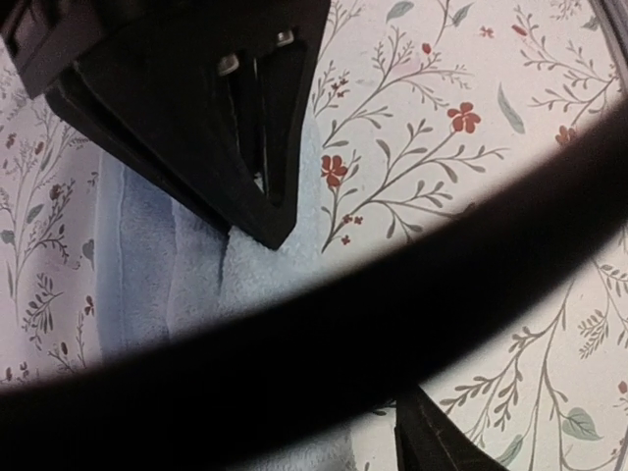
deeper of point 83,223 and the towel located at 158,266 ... Point 83,223.
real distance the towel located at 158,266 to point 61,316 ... 92 millimetres.
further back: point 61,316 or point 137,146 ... Point 61,316.
